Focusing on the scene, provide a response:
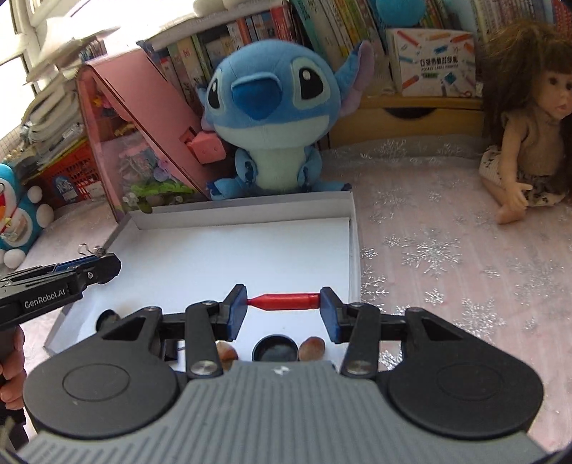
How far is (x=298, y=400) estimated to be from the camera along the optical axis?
0.046 metres

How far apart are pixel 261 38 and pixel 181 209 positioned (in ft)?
0.838

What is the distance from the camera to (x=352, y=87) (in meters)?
0.272

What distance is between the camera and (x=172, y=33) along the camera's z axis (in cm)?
28.9

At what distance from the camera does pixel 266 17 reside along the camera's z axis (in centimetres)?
27.6

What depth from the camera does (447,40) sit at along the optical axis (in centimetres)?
22.9

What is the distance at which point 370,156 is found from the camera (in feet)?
1.086

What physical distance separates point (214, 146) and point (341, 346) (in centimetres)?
25.7

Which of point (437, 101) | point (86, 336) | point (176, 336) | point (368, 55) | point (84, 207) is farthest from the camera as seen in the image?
point (84, 207)

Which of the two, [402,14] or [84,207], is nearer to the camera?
[402,14]

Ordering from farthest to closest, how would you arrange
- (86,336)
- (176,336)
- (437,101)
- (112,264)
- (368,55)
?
(437,101) → (368,55) → (86,336) → (112,264) → (176,336)

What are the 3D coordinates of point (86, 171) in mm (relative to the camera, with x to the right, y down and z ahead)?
(-388, -111, 415)

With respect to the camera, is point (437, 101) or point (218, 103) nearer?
point (218, 103)

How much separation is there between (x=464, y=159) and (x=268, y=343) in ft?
1.097

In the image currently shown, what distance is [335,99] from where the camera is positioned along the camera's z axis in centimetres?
24.2

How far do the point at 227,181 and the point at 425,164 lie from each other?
9.88 inches

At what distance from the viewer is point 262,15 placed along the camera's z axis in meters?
0.273

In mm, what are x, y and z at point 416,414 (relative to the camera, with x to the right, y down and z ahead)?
(26, 37, 38)

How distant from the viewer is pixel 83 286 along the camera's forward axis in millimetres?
145

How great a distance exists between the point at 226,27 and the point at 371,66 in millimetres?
210

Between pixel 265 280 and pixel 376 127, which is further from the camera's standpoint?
pixel 376 127

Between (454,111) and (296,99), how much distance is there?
234mm

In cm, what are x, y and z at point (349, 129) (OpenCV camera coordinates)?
(9.0, -13.0, 33.1)
